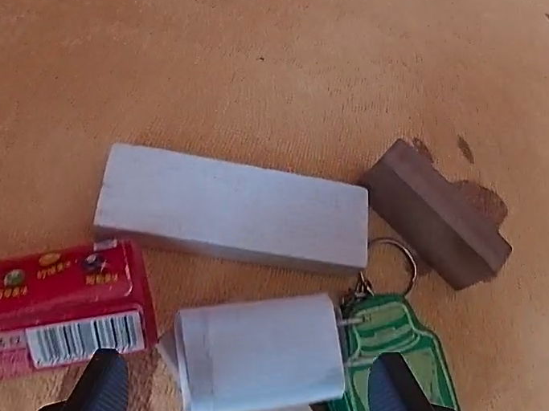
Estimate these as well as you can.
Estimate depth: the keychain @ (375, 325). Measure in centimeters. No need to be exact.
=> ~15 cm
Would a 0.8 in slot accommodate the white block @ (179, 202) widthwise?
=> nope
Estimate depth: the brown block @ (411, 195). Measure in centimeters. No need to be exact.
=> ~16 cm
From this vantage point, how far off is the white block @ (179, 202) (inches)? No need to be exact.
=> ~6 in
